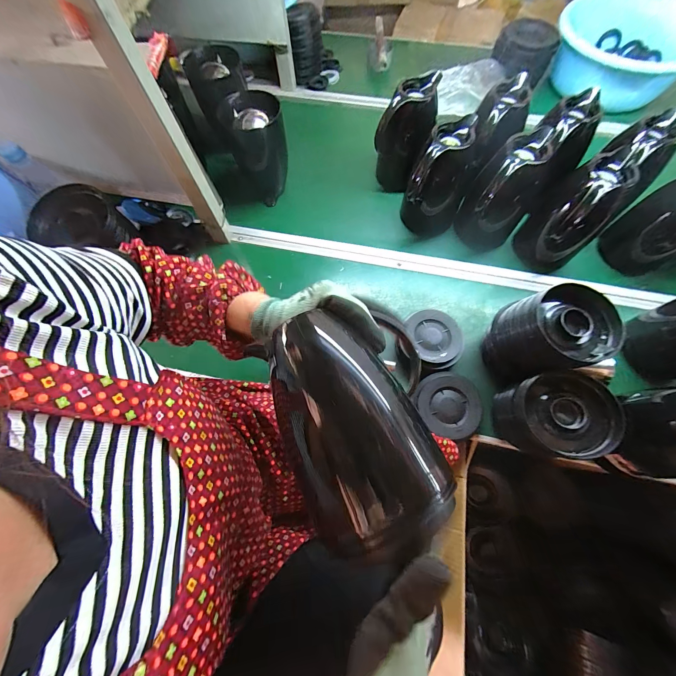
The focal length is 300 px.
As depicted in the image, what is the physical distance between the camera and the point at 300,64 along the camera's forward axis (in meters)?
0.86

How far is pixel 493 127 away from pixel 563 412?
556 mm

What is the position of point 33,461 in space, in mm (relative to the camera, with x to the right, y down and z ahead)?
(-186, 76, 180)

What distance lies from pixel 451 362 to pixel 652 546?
0.49 metres

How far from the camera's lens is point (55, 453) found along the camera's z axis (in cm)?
19.2

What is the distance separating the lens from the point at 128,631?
0.620 feet

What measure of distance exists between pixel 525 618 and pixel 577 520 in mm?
223

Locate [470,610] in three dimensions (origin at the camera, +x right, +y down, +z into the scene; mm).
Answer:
(265, 547, 593)

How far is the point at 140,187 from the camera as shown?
0.64 m

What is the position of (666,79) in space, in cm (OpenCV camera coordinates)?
(86.9, -68.4, 78.1)

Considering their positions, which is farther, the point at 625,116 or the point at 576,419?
the point at 625,116

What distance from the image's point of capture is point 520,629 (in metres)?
0.59

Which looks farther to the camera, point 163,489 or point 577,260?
point 577,260

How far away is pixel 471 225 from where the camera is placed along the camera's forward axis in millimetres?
679

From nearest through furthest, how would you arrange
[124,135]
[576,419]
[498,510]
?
[576,419]
[124,135]
[498,510]

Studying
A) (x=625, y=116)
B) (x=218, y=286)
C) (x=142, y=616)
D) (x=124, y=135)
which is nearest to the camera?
(x=142, y=616)

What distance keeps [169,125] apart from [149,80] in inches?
2.27

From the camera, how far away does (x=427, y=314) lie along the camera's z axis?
0.58m

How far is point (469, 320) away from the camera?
622mm

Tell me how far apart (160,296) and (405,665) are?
0.39 metres

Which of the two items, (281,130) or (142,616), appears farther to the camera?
(281,130)

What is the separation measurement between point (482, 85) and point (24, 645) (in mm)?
1290

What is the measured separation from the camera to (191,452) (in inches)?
10.52
